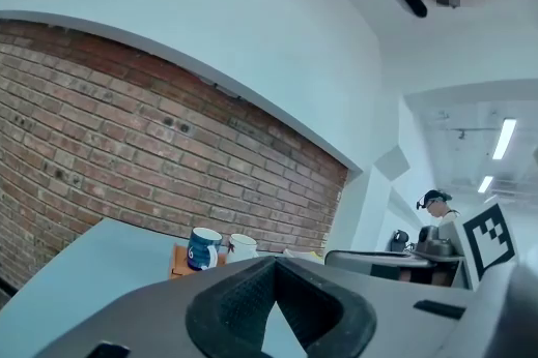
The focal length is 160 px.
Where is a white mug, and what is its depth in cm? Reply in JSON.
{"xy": [242, 245], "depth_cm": 36.5}
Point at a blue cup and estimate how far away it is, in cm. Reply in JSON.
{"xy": [204, 242], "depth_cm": 31.4}
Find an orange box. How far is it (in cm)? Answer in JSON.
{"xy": [179, 267], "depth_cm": 29.4}
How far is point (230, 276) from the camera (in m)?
0.077
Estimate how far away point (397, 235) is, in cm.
174.2
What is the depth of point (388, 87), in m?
0.955
